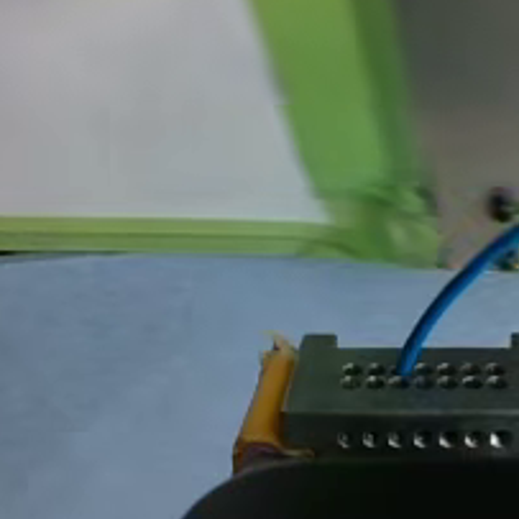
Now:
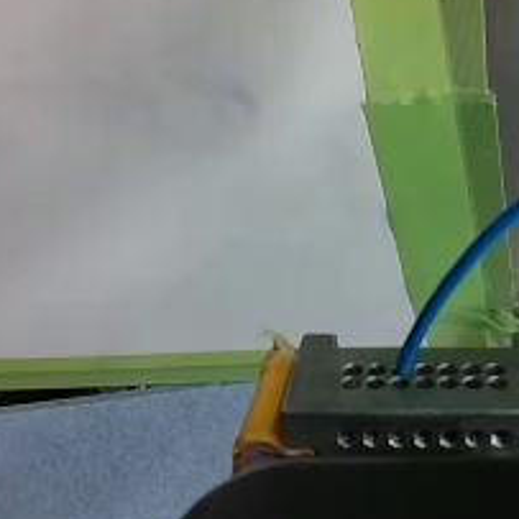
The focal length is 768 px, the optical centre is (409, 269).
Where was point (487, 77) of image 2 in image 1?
out of view
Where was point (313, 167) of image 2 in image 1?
[184, 14]
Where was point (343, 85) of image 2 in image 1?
out of view
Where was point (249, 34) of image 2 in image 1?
out of view
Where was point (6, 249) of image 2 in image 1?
out of view
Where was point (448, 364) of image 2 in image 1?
on the gripper
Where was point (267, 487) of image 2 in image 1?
on the gripper
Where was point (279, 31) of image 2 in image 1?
out of view
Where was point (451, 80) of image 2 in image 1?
out of view
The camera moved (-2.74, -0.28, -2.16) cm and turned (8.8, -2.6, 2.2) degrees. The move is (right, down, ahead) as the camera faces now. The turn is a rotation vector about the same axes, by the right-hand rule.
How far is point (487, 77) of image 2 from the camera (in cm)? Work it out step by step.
In image 1: out of view, so can't triangulate
Depth by eye ~ 24.5 cm
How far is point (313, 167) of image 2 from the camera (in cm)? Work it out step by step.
In image 1: (184, 14)
Lens distortion: small
Without the rotation = (184, 14) rotated by (-8.8, 2.6, -2.2) degrees = (222, 149)
Parallax in x = 222 - 313 = -91 px
Pixels from centre = 222 - 409 = -187 px
Depth = (focal length * move right - pixels from centre * move ahead) / parallax = (768 * (-2.74) - (-187) * (-2.16)) / (-91) = (-2104.32 - 403.92) / (-91) = -2508.24 / (-91) = 27.6 cm
